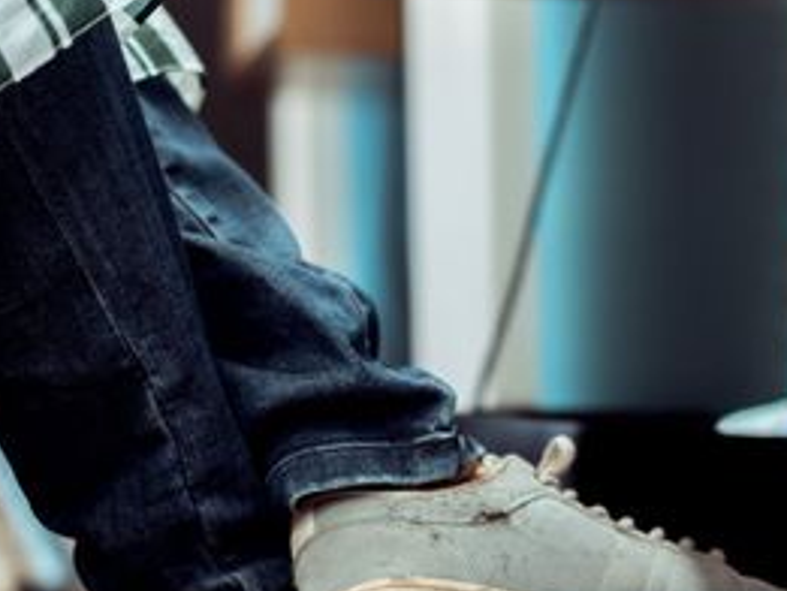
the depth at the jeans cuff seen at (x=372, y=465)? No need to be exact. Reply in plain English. Maybe 6 feet.
